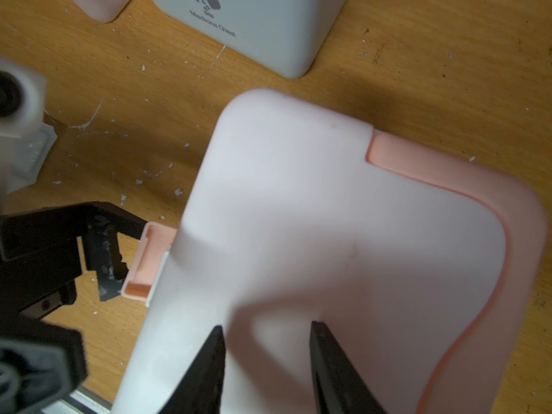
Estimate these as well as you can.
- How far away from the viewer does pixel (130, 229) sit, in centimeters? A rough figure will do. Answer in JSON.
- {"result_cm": 15}
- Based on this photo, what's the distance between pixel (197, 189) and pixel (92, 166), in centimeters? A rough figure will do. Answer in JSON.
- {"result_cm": 25}
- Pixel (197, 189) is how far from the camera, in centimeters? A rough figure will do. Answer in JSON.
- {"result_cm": 10}
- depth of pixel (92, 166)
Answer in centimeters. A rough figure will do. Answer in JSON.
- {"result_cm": 27}
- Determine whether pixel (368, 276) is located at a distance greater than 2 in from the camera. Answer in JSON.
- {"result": true}
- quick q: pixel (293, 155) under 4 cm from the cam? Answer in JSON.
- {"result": false}
